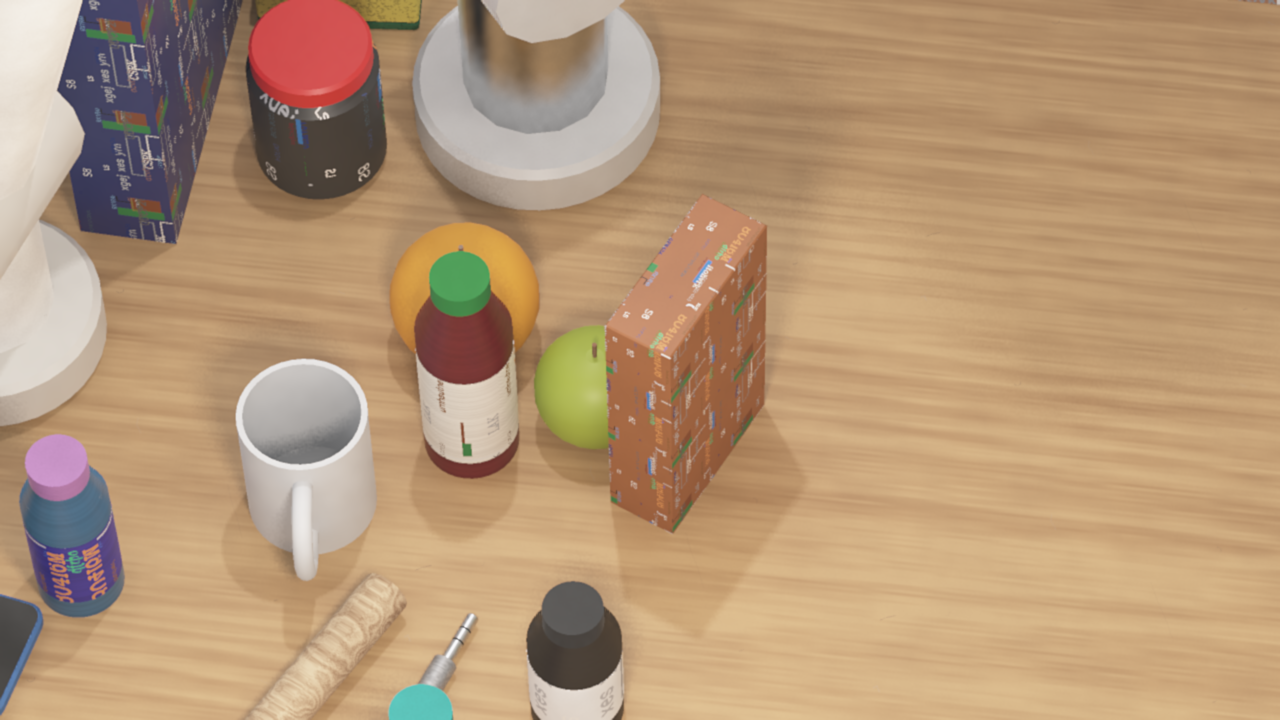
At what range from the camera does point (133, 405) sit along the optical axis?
2.526 m

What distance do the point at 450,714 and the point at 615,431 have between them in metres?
0.211

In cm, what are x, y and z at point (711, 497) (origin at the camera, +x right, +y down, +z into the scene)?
(3.6, 7.0, 249.1)

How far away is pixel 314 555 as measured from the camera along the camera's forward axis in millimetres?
2446

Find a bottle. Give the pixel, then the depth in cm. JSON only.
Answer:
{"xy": [575, 657], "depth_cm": 235.0}

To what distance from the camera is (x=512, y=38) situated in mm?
2508

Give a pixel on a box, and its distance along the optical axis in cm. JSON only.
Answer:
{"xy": [686, 363], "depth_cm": 236.9}

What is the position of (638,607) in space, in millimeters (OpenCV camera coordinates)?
(-1, 124, 2455)

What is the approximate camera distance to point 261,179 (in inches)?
102.50

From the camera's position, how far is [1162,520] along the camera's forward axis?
248.0 centimetres

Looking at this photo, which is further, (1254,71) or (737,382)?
(1254,71)

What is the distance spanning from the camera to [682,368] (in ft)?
7.765

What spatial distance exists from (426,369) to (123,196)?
0.223 metres

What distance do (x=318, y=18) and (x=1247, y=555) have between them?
1.815 ft

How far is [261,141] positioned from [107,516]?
0.261 metres

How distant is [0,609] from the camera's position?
245.0 centimetres

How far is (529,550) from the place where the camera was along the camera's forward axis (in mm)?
2475
